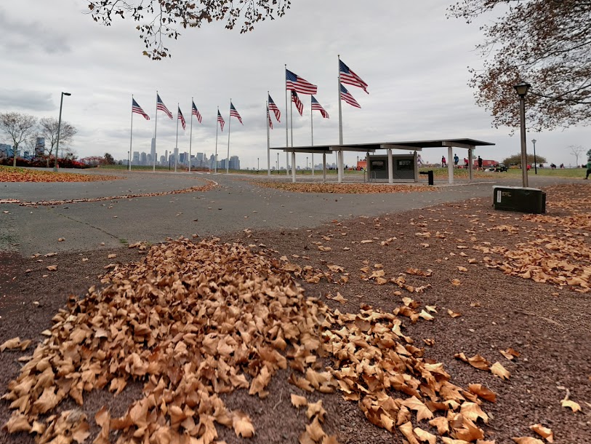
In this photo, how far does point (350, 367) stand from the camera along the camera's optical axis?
10.6 ft

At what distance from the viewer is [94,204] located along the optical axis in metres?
9.38

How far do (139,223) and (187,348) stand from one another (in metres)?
5.05

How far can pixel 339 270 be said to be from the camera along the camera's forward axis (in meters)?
5.41

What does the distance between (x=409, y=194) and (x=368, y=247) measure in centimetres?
1186

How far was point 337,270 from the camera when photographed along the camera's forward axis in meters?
5.41

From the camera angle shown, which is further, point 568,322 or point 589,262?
point 589,262

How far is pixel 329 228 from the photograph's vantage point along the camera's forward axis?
8.15m

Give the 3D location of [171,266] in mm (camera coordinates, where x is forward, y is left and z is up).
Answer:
(4817, 1724, -577)

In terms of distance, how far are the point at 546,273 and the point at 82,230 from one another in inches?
274

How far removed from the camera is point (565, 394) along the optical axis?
128 inches

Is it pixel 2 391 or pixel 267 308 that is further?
pixel 267 308

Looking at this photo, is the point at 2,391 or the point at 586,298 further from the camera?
the point at 586,298

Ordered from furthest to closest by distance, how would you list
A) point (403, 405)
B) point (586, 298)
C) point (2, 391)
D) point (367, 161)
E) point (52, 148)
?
1. point (52, 148)
2. point (367, 161)
3. point (586, 298)
4. point (403, 405)
5. point (2, 391)

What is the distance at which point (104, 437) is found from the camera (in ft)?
6.88

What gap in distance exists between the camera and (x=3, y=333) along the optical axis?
278 cm

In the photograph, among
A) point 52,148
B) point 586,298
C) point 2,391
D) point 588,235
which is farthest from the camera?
point 52,148

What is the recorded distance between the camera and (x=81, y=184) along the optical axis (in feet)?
48.0

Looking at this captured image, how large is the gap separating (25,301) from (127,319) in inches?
44.9

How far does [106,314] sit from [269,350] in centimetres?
158

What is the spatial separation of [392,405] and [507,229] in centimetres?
710

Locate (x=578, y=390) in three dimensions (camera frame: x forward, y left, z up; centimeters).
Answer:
(330, -185, -113)

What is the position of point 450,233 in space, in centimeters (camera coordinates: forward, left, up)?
(834, -279, -12)
